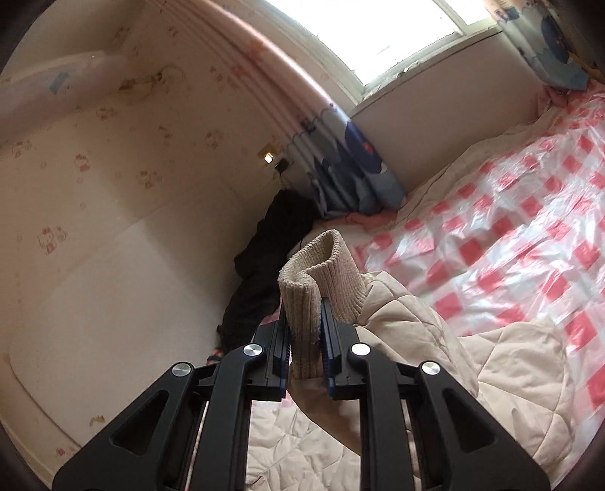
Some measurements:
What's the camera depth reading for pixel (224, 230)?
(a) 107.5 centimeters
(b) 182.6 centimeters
a
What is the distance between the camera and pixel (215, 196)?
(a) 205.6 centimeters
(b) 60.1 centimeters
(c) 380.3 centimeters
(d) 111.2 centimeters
d
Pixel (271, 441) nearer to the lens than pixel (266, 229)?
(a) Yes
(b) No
a
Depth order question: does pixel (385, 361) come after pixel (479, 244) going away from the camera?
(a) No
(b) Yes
a
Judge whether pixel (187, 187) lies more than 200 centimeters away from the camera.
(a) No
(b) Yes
a
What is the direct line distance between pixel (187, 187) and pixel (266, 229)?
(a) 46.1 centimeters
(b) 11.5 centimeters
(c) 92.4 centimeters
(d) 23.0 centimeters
a
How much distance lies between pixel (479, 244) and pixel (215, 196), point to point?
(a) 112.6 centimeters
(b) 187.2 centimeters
a
